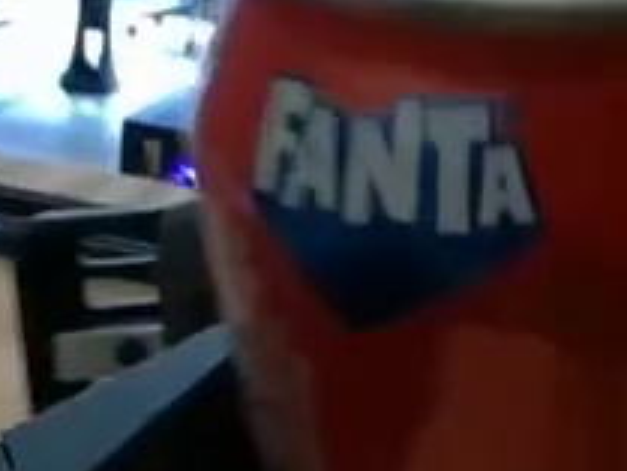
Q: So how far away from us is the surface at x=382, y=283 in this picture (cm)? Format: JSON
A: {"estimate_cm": 8}
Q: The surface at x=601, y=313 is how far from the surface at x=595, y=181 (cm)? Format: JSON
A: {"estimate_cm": 1}
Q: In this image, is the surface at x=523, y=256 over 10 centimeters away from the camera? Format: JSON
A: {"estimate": false}
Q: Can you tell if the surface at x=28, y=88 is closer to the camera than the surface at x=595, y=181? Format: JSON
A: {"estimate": false}
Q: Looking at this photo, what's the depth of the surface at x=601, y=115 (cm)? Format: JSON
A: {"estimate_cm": 7}
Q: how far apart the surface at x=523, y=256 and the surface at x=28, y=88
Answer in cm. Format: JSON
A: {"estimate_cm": 412}
